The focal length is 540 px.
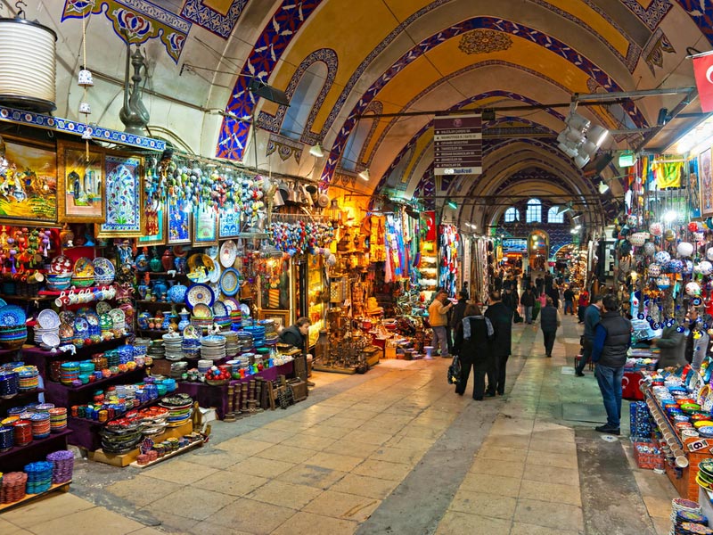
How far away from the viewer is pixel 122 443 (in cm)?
472

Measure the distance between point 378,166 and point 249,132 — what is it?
471 centimetres

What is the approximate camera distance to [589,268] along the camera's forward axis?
16.2m

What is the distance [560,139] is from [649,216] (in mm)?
1523

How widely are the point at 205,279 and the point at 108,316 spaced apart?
4.96ft

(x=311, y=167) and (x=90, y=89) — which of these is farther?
(x=311, y=167)

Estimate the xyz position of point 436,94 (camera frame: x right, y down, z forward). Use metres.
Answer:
(1.63, -3.53, 11.07)

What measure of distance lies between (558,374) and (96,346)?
22.6ft

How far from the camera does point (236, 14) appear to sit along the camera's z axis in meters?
6.32

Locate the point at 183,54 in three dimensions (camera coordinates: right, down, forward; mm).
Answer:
(-1914, -2348, 6052)

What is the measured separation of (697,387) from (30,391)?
5.38m

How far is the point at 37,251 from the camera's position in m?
4.73

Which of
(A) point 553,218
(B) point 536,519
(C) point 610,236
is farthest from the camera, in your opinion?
(A) point 553,218

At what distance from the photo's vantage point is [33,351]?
484 centimetres

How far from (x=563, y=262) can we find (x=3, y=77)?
30450 millimetres

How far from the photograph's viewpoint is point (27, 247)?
181 inches

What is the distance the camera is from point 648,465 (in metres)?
4.50

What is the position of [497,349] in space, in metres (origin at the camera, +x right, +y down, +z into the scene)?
(1.88, 1.09, 7.24)

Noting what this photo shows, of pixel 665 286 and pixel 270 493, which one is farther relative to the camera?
pixel 665 286

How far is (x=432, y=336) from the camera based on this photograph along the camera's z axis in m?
11.1

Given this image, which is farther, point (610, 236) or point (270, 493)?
point (610, 236)

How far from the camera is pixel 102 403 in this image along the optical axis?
4.96 m

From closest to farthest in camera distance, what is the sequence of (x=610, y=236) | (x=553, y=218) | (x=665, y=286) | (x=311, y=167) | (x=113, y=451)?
(x=113, y=451) < (x=665, y=286) < (x=311, y=167) < (x=610, y=236) < (x=553, y=218)
